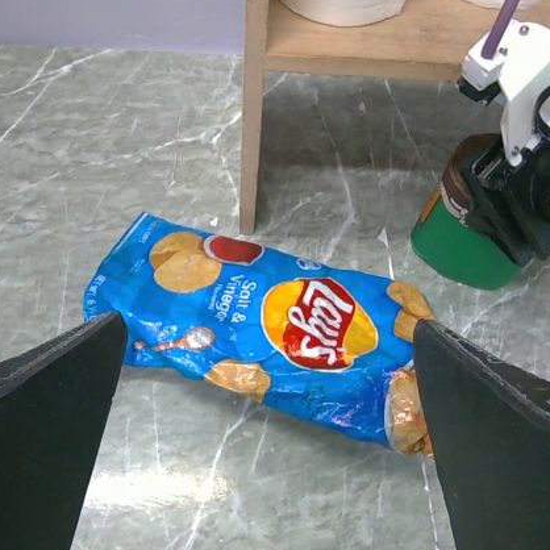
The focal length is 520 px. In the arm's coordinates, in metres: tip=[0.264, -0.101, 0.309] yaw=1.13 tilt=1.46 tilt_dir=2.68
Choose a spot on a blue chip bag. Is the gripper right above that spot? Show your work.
Blue chip bag: pixel (308, 337)
Spot straight below the gripper: (233, 498)
Error right in the picture ≈ 0.048 m
Error up in the picture ≈ 0.104 m
Picture right, in the arm's axes = (cos(yaw), sin(yaw)) = (cos(1.13), sin(1.13)) = (0.427, 0.904)
Picture up, in the arm's axes = (-sin(yaw), cos(yaw)) = (-0.904, 0.427)
Move = error right × picture right + error up × picture up = 0.048 × (0.427, 0.904) + 0.104 × (-0.904, 0.427) = (-0.074, 0.088) m
Target = tip + move = (0.264, -0.101) + (-0.074, 0.088) = (0.190, -0.013) m
Length of the move = √((-0.074)² + 0.088²) = 0.115 m
Lined up (within 0.02 m)? 0.115 ≥ 0.02, so no
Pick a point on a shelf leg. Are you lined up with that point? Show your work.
Shelf leg: pixel (258, 0)
Spot straight below the gripper: (233, 498)
Error right in the picture ≈ -0.010 m (as if seen from straight overhead; perspective puts the point's pixel right of the landing spot)
Error up in the picture ≈ 0.241 m
Picture right, in the arm's axes = (cos(yaw), sin(yaw)) = (cos(1.13), sin(1.13)) = (0.427, 0.904)
Picture up, in the arm's axes = (-sin(yaw), cos(yaw)) = (-0.904, 0.427)
Move = error right × picture right + error up × picture up = -0.010 × (0.427, 0.904) + 0.241 × (-0.904, 0.427) = (-0.222, 0.094) m
Target = tip + move = (0.264, -0.101) + (-0.222, 0.094) = (0.042, -0.007) m
Length of the move = √((-0.222)² + 0.094²) = 0.241 m
Lined up (within 0.02 m)? 0.241 ≥ 0.02, so no
